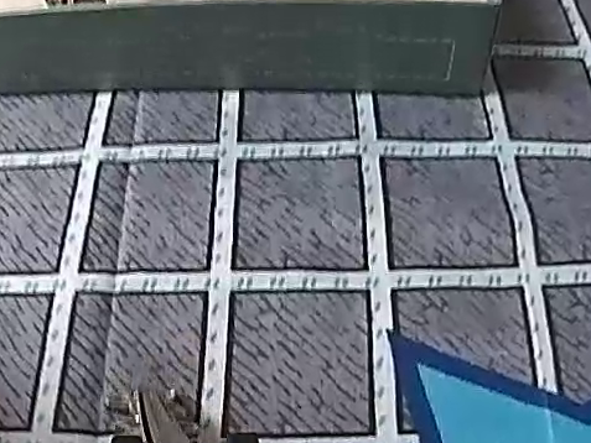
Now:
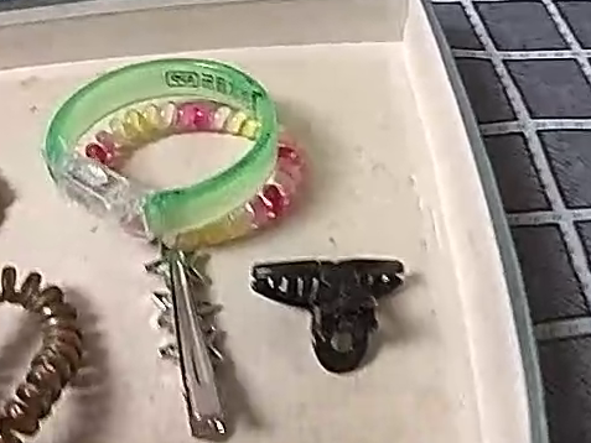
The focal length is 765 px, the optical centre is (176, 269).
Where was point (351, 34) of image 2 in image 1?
out of view
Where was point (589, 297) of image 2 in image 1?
out of view
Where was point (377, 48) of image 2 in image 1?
out of view
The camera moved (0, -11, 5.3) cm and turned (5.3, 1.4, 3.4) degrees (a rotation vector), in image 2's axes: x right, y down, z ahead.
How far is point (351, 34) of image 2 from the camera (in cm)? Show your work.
In image 1: out of view, so can't triangulate
Depth ≈ 28.6 cm
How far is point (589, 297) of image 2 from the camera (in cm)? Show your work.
In image 1: out of view, so can't triangulate
Depth ≈ 20.7 cm
